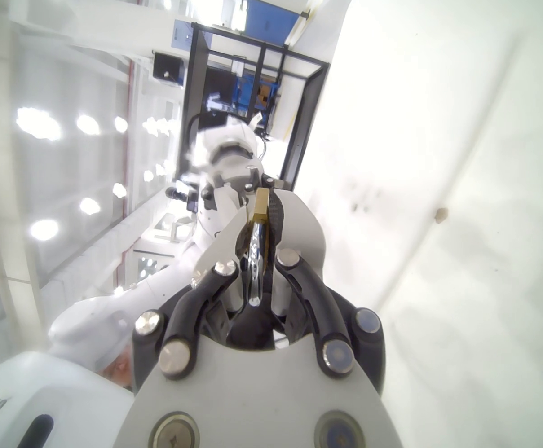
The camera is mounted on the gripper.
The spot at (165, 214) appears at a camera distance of 5.84 meters.
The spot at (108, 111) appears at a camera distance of 3.71 meters.
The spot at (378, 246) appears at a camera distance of 0.26 meters.
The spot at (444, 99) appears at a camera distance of 0.20 meters.
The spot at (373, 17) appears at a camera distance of 0.33 meters.
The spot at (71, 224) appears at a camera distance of 3.44 meters.
